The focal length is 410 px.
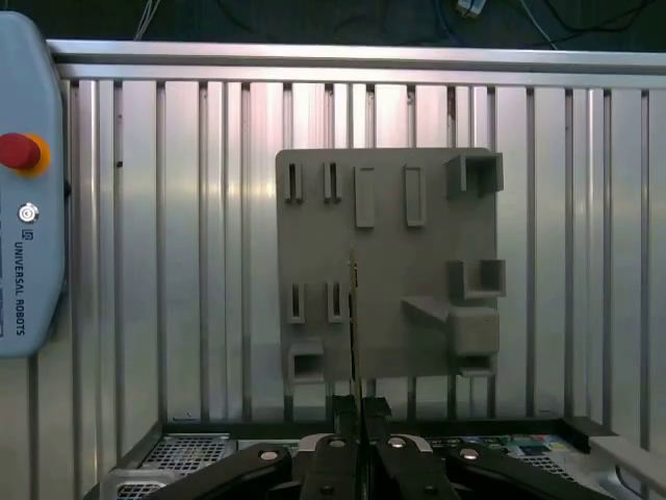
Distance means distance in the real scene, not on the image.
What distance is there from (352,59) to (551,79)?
198 mm

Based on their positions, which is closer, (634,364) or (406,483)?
(406,483)

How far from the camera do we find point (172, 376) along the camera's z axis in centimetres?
38.7

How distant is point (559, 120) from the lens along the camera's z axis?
0.404 meters

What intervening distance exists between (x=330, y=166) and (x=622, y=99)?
303 millimetres

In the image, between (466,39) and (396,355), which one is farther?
(466,39)

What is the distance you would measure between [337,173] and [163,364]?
0.793 feet

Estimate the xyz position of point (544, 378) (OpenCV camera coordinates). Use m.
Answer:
(0.211, 0.121, 0.404)

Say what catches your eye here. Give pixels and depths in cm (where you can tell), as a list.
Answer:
- plate [385,250]: 38.8 cm
- teach pendant [26,208]: 34.7 cm
- ram [354,311]

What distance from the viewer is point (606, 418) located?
406 millimetres

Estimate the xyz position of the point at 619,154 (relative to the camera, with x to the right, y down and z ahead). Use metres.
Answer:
(0.288, -0.101, 0.407)

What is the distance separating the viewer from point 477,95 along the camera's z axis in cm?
40.1

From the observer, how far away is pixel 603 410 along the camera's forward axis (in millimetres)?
406

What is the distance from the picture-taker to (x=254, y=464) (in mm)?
101

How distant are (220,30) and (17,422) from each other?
1137 millimetres

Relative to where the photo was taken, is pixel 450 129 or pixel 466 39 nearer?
pixel 450 129

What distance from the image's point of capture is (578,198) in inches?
15.94

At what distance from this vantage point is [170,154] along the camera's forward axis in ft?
1.268
